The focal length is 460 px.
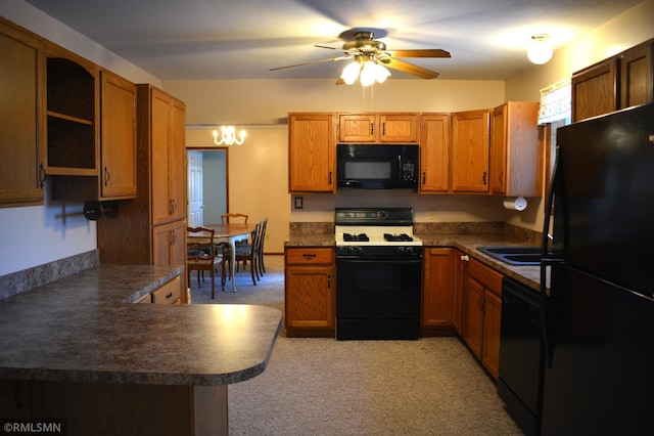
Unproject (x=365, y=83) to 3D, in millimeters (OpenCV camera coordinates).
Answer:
(256, -897, 3055)

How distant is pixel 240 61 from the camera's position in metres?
3.81

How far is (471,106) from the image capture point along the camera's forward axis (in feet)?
14.7

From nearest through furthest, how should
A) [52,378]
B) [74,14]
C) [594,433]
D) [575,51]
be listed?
[52,378], [594,433], [74,14], [575,51]

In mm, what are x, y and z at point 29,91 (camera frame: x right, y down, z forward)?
(-1328, -563, 2039)

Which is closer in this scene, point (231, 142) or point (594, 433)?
point (594, 433)

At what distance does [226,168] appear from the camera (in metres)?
8.30

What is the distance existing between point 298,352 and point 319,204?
58.5 inches

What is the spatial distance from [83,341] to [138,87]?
6.64 ft

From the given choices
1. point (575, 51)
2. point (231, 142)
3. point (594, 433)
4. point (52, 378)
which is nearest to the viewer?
point (52, 378)

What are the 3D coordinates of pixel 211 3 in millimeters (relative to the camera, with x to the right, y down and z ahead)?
(-654, -1208, 2580)

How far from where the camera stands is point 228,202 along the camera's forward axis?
8344 millimetres

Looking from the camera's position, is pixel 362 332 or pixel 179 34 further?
pixel 362 332

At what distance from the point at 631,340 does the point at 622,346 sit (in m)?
0.06

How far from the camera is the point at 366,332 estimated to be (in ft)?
13.0

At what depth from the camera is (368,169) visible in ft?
13.9

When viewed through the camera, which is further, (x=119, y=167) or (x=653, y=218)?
(x=119, y=167)

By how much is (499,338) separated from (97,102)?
2.83 metres

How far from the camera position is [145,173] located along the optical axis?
10.3ft

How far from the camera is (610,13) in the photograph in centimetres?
271

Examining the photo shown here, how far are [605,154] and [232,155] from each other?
7161mm

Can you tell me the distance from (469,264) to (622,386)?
78.7 inches

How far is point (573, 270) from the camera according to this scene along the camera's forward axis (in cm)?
191
